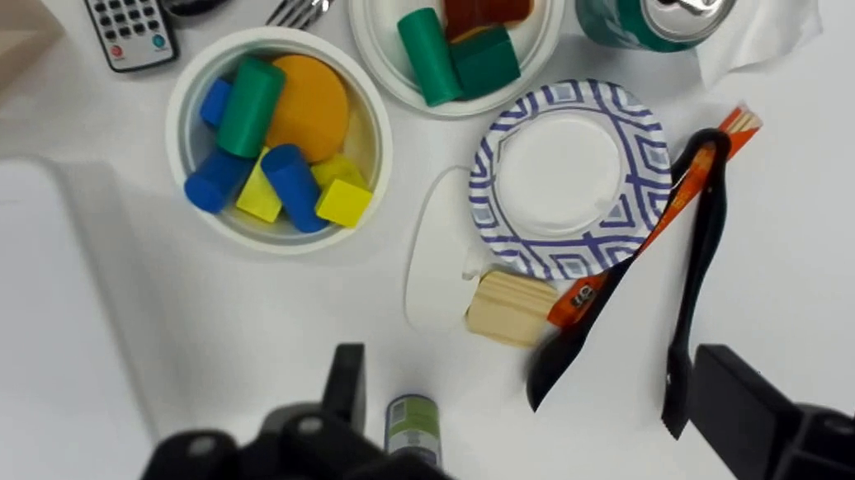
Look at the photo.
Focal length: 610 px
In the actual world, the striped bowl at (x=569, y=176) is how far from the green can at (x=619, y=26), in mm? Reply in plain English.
The 3D distance between the striped bowl at (x=569, y=176) and the green can at (x=619, y=26) comes to 139 mm.
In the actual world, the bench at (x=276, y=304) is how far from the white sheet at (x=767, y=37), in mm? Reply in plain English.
The 3D distance between the bench at (x=276, y=304) and the white sheet at (x=767, y=37) comes to 426 mm.
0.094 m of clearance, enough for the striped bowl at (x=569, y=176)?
No.
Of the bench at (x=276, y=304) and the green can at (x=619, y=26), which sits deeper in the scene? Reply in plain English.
Checking the bench at (x=276, y=304) against the green can at (x=619, y=26), the farther from the camera turns out to be the bench.
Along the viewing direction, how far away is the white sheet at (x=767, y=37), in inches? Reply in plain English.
In this image, the depth of the white sheet at (x=767, y=37) is roughly 16.7 in.
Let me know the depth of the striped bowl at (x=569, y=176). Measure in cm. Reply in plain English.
Along the camera's viewing axis, the striped bowl at (x=569, y=176) is 48.3 cm out.
